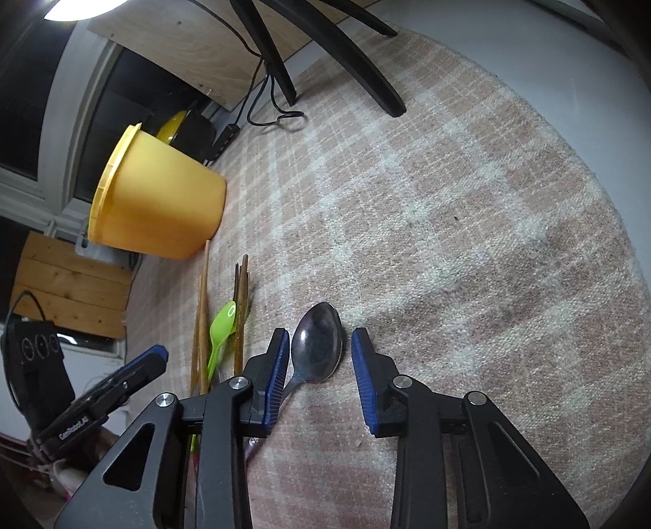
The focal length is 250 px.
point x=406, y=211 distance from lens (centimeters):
12.6
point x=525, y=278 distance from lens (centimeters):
8.0
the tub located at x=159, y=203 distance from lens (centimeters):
20.0
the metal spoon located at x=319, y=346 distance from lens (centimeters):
12.3
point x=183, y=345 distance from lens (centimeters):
26.1
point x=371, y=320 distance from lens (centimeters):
12.4
